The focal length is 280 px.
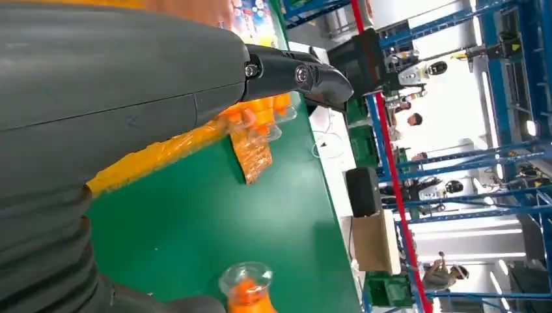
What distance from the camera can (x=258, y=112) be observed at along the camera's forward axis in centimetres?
47.1

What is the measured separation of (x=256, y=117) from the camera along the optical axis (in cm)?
46.0

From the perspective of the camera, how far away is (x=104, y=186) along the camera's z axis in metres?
0.28

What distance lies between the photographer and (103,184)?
0.28 meters

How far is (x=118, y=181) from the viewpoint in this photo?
0.29 meters
